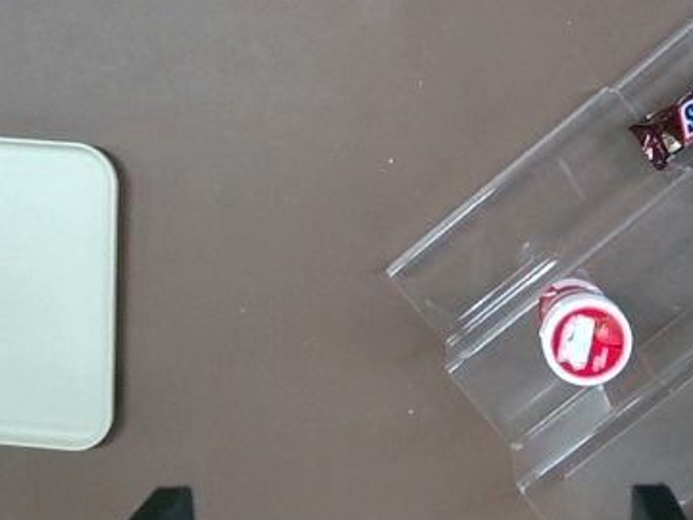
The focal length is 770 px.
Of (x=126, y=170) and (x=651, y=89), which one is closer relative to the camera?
(x=651, y=89)

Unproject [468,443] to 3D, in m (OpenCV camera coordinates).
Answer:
(0.101, 0.153, 0.631)

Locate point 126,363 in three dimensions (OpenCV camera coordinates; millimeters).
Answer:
(-180, 85, 679)

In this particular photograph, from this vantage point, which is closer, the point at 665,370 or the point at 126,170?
the point at 665,370

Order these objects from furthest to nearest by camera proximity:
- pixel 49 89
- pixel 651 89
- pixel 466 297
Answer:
1. pixel 49 89
2. pixel 466 297
3. pixel 651 89

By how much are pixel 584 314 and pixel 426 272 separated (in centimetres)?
22.8

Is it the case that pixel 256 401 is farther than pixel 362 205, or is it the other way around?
pixel 256 401

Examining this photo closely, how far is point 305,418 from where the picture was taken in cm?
65.6

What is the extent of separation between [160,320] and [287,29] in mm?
260

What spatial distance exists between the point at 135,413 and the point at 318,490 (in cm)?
16.7

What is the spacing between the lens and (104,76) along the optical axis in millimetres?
642

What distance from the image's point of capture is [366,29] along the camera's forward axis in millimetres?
593

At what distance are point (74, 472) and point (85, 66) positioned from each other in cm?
34.2

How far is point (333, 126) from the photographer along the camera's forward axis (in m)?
0.610

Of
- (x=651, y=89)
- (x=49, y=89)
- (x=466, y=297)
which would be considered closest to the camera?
(x=651, y=89)

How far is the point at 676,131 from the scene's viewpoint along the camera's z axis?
0.488 metres

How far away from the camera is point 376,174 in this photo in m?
0.610

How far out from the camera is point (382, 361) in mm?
633

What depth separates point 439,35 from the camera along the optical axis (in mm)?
582

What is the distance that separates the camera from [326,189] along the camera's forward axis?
62.0 cm

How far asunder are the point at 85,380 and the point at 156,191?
0.563 ft

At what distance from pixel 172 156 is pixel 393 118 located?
0.597 ft

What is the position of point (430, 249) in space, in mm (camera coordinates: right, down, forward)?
(67, -8, 607)
